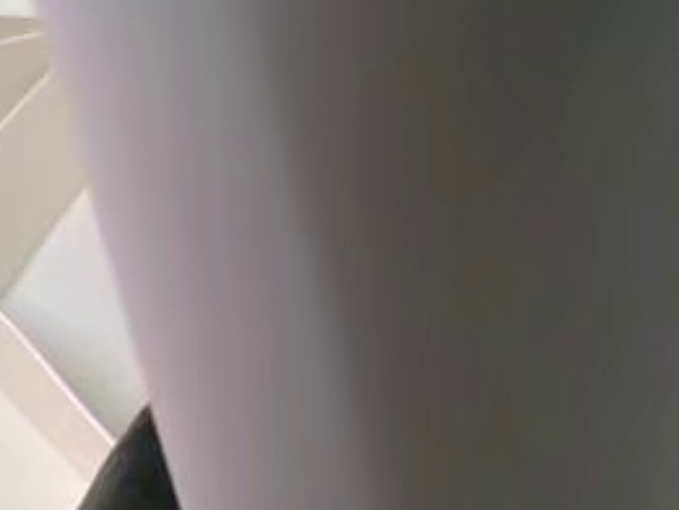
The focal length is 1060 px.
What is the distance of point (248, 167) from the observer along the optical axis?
5.0 centimetres

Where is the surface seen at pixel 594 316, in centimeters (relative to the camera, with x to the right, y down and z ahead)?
(1.2, 0.3, 4.8)

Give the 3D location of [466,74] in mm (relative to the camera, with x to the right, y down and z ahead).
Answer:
(5, -8, 44)

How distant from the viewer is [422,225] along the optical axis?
4.7 centimetres

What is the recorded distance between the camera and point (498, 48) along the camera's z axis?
0.141ft

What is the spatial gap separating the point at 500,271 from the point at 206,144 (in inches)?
0.60

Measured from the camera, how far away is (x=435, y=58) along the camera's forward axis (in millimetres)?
44

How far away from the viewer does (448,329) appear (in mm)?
49

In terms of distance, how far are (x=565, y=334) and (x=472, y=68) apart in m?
0.014

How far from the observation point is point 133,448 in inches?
2.82

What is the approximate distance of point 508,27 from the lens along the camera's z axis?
0.139 feet

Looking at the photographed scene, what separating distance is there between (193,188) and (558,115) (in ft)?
0.061

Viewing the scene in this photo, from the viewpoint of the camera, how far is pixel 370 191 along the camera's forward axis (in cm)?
4.7

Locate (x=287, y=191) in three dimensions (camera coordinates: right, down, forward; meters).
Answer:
(-0.002, -0.003, 0.049)

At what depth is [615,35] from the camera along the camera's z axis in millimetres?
42
